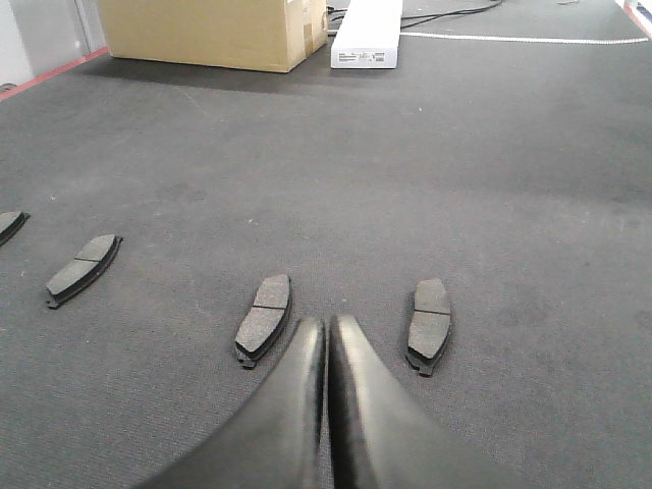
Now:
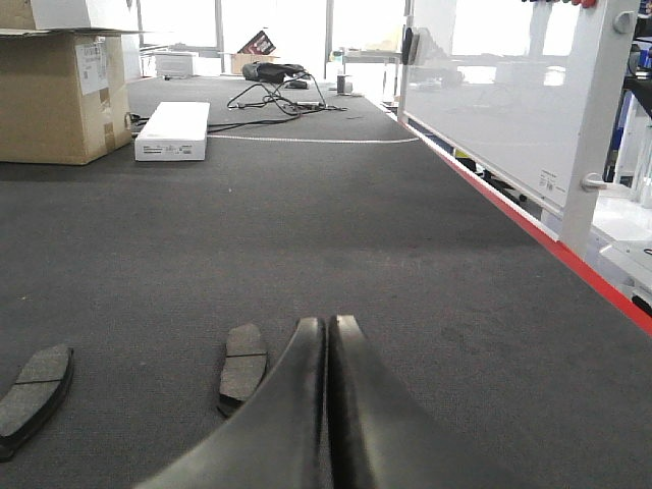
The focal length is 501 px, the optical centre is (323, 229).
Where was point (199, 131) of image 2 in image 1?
[391, 37]
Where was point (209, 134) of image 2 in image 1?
[402, 32]
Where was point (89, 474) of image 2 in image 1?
hidden
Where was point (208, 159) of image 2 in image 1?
[400, 66]
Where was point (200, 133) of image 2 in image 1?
[392, 39]
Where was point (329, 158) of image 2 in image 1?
[532, 66]
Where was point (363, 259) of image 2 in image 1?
[557, 211]
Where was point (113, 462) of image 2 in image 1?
hidden
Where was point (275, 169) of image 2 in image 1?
[469, 82]
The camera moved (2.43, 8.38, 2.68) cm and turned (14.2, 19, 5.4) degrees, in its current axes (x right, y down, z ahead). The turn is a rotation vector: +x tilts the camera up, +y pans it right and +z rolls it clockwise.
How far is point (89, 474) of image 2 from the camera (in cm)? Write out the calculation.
Match in image 1: hidden, so can't triangulate
Depth by eye ~ 31.6 cm
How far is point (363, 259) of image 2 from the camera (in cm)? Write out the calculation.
Match in image 1: (557, 211)
Lens distortion: small
Corrected for the turn = (557, 211) rotated by (-14.2, -19, -5.4) degrees = (381, 321)
Disparity in y = 321 - 259 = 62 px
Pixels from centre = 321 - 229 = 92 px
Depth = (focal length * move down - pixels from centre * move ahead) / disparity = (501 * 8.38 - 92 * 2.68) / 62 = (4198.38 - 246.56) / 62 = 3951.82 / 62 = 63.7 cm
